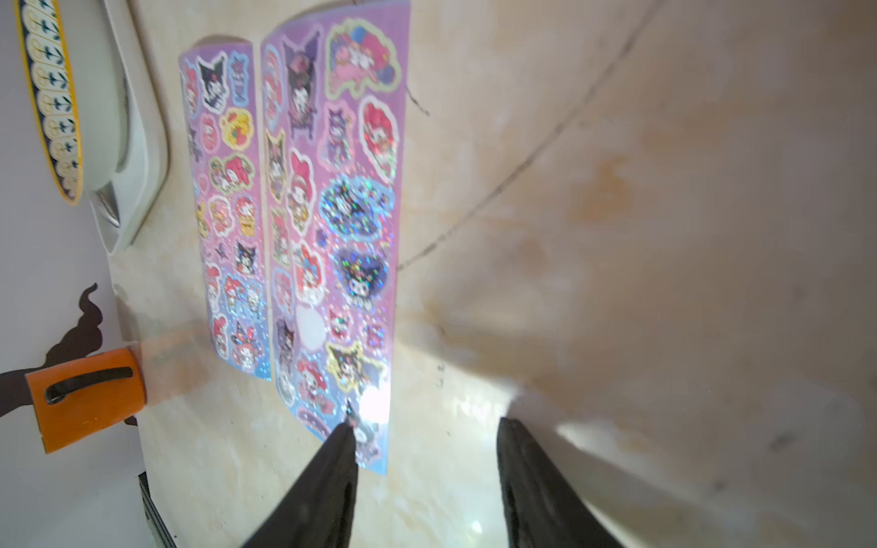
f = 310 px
What lateral offset do the fingertips have to make up to be aligned with the thin lilac cartoon sticker sheet seen at (217, 76)? Measure in centimetres. -> left by 10.9 centimetres
Which way in the onboard image, up or down, gets the tool pointing at the thin lilac cartoon sticker sheet seen at (217, 76)? -> up
What forward distance along the gripper's axis separates the fingertips from the thin lilac cartoon sticker sheet seen at (217, 76)? Measure in centimetres. -> 11.6 centimetres
